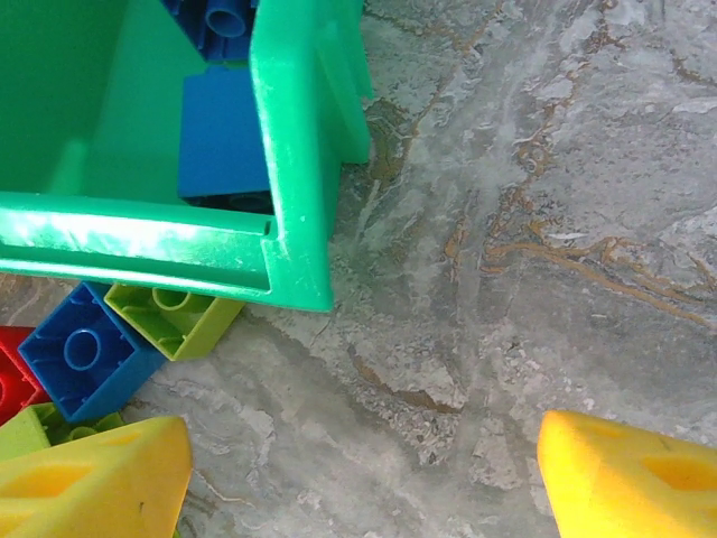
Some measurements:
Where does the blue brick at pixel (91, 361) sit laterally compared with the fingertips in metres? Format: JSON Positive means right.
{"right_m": -0.088}

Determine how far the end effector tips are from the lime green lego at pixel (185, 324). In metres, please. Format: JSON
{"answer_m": 0.073}

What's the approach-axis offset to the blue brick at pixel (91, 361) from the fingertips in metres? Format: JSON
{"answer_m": 0.045}

